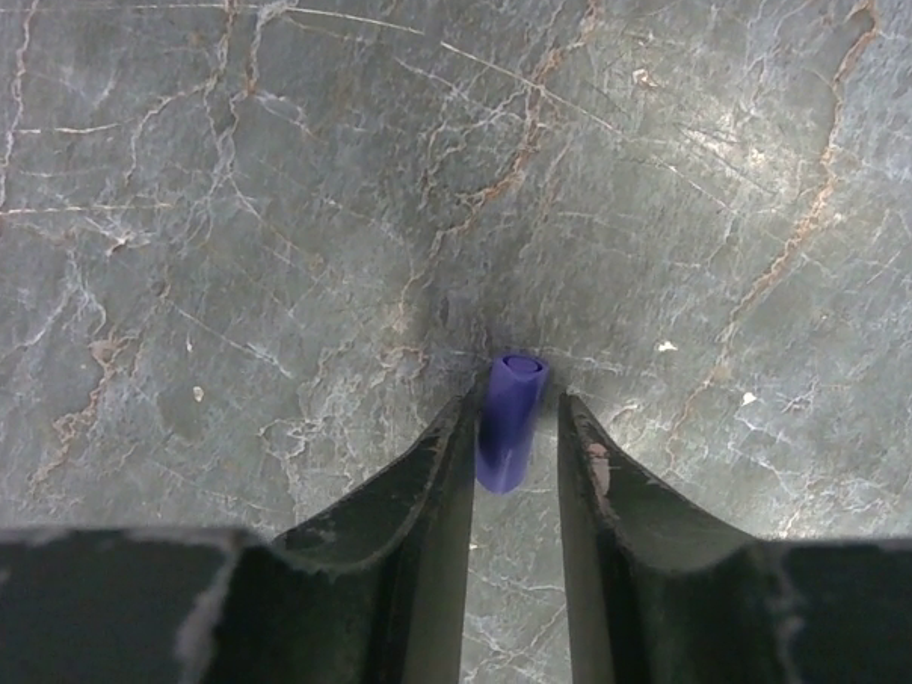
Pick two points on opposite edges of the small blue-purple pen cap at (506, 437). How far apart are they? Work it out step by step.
Physical size: about 3.2 cm
Endpoints: (495, 493), (523, 355)
Size in pixels = sqrt((523 - 495)^2 + (493 - 355)^2) = 141 px
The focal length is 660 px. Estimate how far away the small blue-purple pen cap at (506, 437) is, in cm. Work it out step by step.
Depth = focal length * physical size / size in pixels = 660 * 3.2 / 141 = 15.0 cm
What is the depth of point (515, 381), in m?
0.14
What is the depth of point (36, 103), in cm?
12.9
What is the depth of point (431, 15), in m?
0.12
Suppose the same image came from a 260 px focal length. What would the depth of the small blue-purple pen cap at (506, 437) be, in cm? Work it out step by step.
Depth = focal length * physical size / size in pixels = 260 * 3.2 / 141 = 5.9 cm
